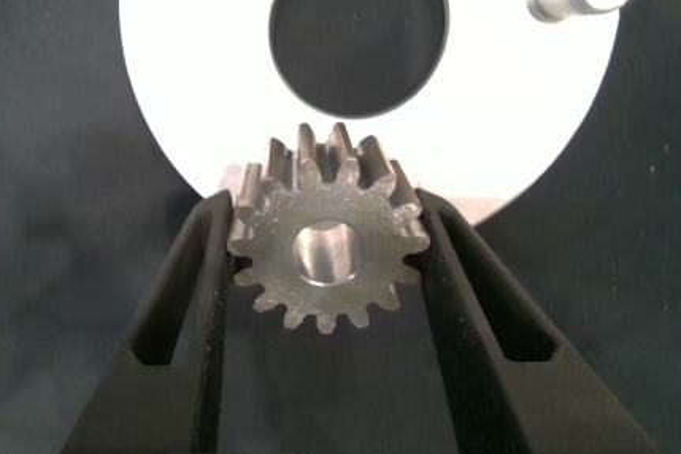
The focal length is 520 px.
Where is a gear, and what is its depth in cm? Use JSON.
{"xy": [326, 230], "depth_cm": 11.5}
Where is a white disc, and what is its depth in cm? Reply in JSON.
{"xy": [481, 129], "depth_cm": 14.9}
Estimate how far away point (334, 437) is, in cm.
20.4
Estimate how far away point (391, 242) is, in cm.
10.5
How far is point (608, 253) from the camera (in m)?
0.164
